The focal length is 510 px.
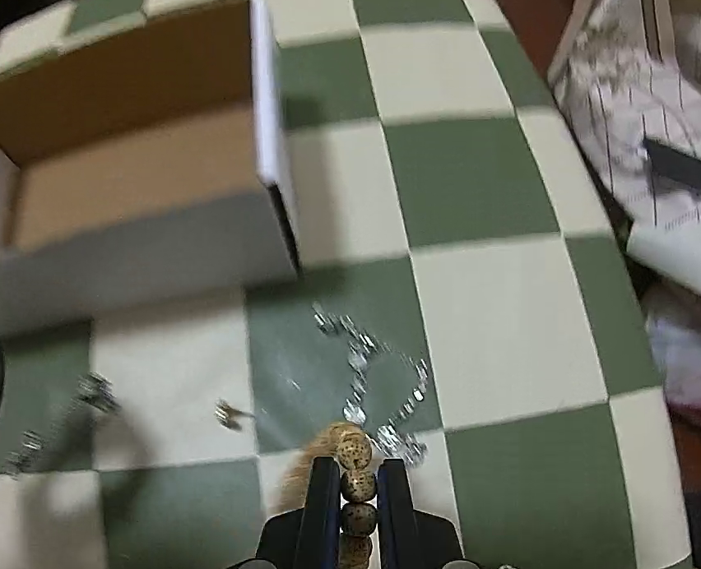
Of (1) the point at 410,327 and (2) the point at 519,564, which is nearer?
(2) the point at 519,564

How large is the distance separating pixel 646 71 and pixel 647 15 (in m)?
0.089

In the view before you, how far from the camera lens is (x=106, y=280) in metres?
0.196

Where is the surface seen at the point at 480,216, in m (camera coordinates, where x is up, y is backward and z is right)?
(0.033, -0.235, 0.061)

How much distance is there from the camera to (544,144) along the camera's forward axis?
25.3 cm

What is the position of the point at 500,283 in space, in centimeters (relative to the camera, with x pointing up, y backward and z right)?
(0.1, -22.1, 6.7)

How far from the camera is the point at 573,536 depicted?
0.570 feet

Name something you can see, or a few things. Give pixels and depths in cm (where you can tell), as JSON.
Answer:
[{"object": "thin silver necklace", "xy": [97, 393]}, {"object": "wooden bead bracelet", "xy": [357, 485]}, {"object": "small earring", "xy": [234, 415], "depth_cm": 20.2}]

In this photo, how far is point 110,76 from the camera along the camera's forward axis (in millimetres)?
232

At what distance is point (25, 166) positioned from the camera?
266mm

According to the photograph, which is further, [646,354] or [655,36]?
[655,36]

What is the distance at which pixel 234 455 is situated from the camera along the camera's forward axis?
0.639 ft

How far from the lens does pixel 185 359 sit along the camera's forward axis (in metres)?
0.213

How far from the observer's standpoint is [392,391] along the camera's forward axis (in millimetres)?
203

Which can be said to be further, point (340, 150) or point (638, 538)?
point (340, 150)

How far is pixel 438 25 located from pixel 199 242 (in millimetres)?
219

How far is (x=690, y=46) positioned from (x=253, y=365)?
2.749 ft

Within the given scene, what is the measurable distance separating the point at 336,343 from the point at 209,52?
0.162 m
